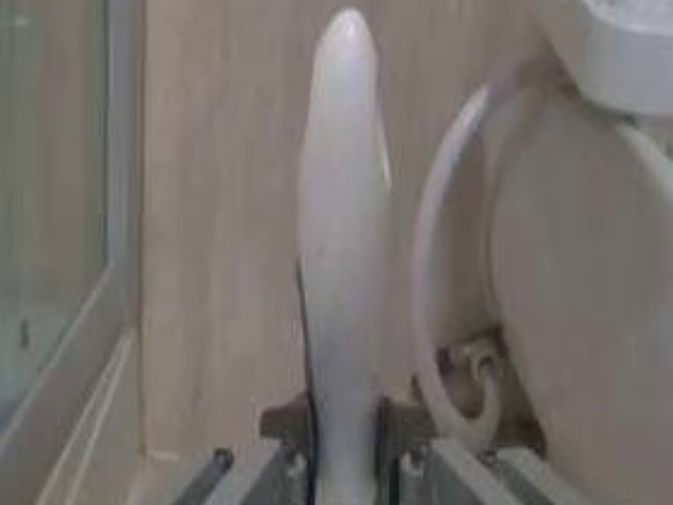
How much farther than pixel x=597, y=150 is pixel x=1, y=462 from the camera (centimeters)? Reply in plain English.
by 12.1 cm
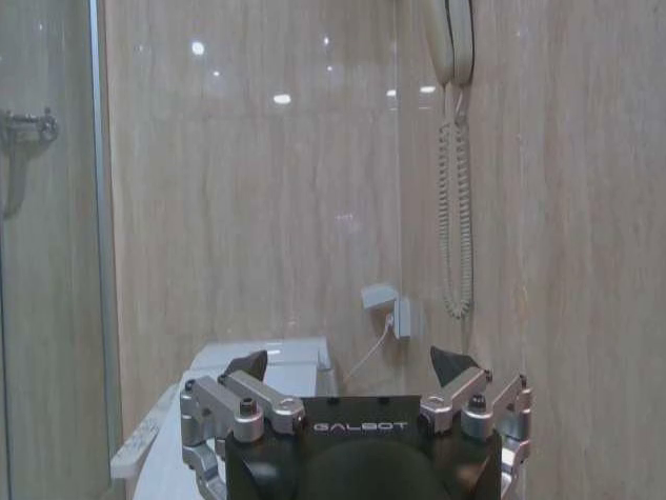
How much farther than the lid at x=293, y=377 is pixel x=409, y=226 from the camera (centimeters)? Reply in plain English.
by 16.4 cm
